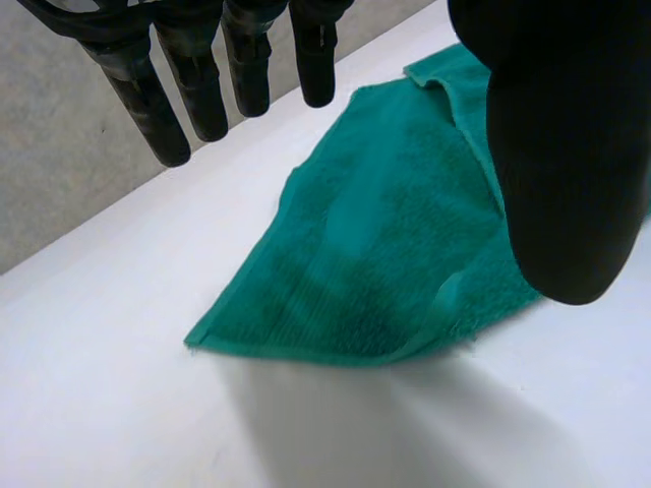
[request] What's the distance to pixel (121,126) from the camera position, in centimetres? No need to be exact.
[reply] 61
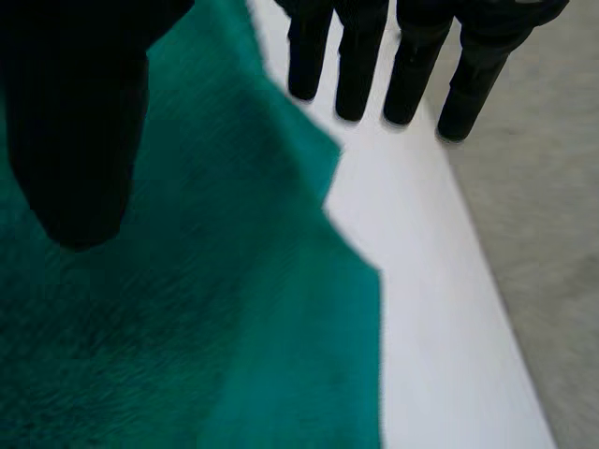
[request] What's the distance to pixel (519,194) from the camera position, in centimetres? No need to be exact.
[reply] 52
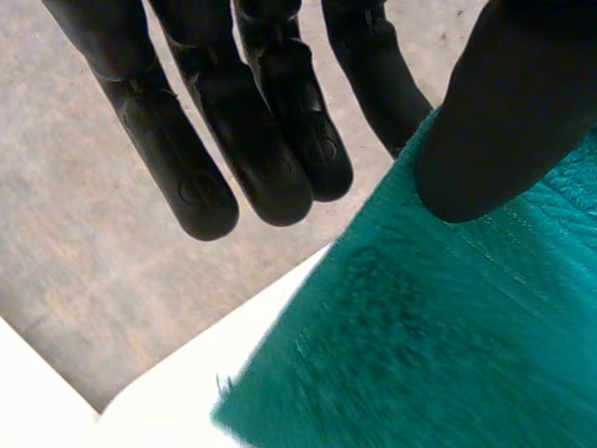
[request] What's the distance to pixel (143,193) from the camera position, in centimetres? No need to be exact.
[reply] 61
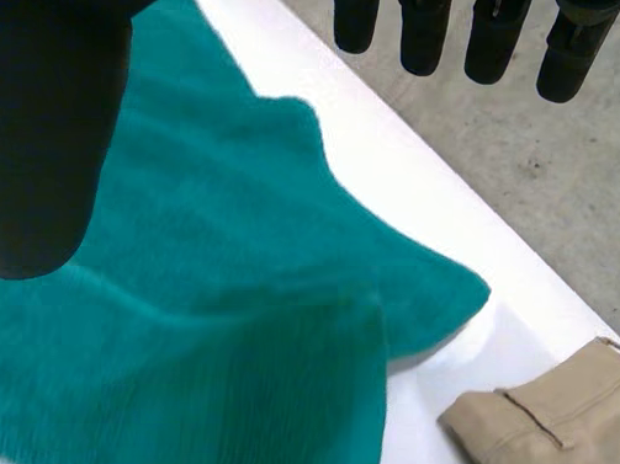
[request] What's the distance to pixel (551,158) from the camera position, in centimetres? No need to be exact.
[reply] 57
